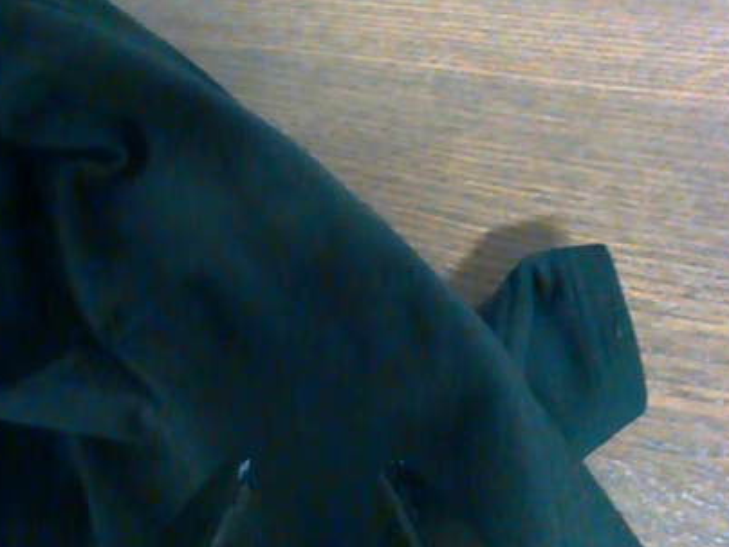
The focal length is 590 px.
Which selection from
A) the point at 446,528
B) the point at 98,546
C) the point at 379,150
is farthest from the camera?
the point at 379,150

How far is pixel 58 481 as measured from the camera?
0.464ft

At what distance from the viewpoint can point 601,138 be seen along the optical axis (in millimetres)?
187

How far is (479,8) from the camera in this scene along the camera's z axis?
0.206 m

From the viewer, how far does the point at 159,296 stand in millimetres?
154

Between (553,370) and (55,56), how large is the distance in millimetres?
164

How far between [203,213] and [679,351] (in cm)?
13.4

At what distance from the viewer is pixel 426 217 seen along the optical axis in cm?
18.1

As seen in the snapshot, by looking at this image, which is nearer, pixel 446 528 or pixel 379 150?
pixel 446 528

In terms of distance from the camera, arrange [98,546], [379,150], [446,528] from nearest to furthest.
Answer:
[446,528]
[98,546]
[379,150]

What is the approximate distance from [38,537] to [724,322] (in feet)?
0.613

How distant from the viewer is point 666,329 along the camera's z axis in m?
0.166

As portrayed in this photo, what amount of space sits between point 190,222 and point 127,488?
7.1cm

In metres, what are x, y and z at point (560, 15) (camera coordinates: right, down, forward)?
(0.065, -0.087, 0.203)

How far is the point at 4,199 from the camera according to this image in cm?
15.5

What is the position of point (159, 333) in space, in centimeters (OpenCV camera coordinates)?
(-5.4, 1.6, 15.1)

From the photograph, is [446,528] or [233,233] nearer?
[446,528]

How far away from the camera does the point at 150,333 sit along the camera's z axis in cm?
15.1

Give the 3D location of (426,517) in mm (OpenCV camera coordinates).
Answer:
(7, 30, 72)

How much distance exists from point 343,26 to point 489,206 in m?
0.085

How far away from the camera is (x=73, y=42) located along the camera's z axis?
0.539 ft

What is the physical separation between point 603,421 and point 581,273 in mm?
39

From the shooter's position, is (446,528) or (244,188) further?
(244,188)
